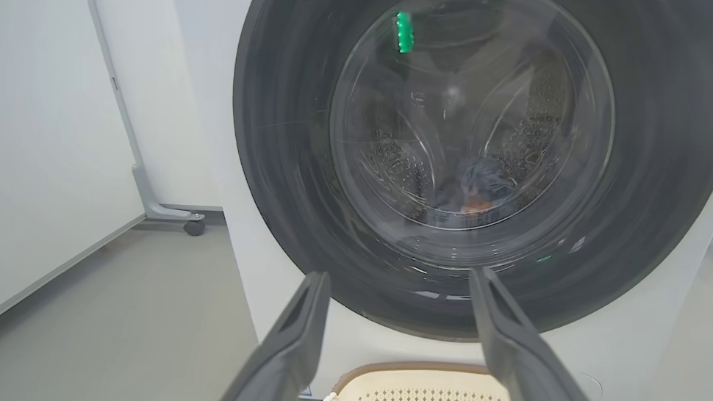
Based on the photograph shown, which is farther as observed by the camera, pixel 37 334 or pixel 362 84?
pixel 37 334

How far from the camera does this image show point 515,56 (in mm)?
369

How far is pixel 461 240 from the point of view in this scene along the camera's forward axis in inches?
18.03

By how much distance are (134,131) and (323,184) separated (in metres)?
0.839

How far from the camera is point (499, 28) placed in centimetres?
35.9

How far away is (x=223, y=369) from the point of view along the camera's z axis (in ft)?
2.225

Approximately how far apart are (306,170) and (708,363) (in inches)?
34.38

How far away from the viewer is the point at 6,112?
0.741 metres

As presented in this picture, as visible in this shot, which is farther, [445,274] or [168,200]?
[168,200]

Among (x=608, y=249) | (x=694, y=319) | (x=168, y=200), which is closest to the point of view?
(x=608, y=249)

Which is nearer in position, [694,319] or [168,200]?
[694,319]

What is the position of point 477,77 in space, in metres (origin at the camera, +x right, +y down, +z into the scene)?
(0.133, -0.135, 0.395)

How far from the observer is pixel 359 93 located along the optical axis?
0.412 meters

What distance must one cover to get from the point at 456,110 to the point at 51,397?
82.6cm

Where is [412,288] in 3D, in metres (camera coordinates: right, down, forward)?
(0.069, 0.108, 0.425)

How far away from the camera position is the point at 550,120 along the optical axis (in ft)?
1.252

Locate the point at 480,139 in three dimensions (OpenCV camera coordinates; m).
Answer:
(0.149, -0.073, 0.425)

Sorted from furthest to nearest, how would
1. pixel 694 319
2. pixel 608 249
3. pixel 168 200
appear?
pixel 168 200 → pixel 694 319 → pixel 608 249

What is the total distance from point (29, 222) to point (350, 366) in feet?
2.472

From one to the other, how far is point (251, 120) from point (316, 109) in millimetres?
69

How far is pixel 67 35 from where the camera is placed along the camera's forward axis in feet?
2.785

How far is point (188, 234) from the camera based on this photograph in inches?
46.29

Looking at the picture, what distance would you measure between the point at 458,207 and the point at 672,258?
0.262 m
